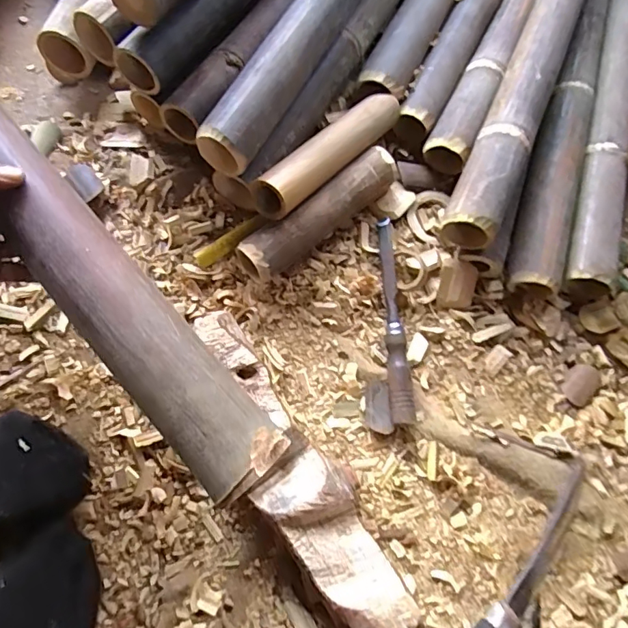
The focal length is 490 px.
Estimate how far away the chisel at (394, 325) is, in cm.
57.1
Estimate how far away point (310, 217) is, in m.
0.568
